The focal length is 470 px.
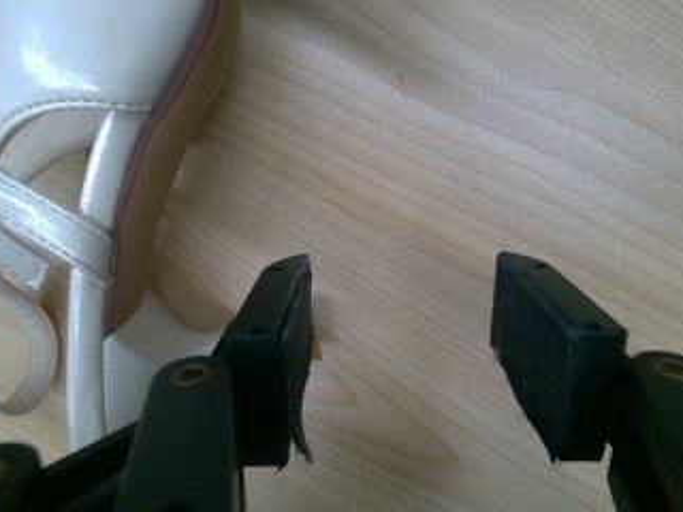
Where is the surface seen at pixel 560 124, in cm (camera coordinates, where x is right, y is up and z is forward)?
(7.4, 4.4, 15.2)

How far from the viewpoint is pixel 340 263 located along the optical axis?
157mm

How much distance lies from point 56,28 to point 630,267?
0.562ft

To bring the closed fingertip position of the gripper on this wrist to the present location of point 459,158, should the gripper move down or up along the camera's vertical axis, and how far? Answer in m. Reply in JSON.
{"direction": "up", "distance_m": 0.039}

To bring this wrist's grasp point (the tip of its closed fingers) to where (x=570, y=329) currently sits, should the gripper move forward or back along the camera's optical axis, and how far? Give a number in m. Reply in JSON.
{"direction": "back", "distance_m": 0.042}

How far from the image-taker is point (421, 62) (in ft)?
0.507

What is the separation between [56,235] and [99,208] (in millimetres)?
10

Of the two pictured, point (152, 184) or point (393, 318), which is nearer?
point (152, 184)

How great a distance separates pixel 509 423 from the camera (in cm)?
15.5

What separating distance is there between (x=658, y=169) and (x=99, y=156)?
166mm

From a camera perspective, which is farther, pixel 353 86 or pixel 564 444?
pixel 353 86

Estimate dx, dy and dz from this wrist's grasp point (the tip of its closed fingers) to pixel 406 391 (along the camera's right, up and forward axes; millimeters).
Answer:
(8, -40, 45)

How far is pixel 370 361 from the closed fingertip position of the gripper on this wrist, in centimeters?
5.4

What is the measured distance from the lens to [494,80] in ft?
0.503

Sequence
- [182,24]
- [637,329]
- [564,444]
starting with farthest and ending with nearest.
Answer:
[637,329] → [182,24] → [564,444]

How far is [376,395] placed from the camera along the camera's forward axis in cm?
15.7

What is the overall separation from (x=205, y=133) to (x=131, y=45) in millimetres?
64

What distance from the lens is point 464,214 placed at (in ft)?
0.507

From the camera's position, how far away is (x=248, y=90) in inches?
6.22

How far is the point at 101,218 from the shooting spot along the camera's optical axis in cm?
10.6

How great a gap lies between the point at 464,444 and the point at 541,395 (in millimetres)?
86

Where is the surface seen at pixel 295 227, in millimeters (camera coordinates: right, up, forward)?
(-15, 10, 158)

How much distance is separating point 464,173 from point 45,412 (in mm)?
164

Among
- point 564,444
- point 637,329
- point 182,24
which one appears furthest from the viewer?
point 637,329

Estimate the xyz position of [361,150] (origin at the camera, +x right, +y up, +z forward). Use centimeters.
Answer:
(0.7, 3.6, 15.6)

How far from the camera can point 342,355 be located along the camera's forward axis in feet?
0.517
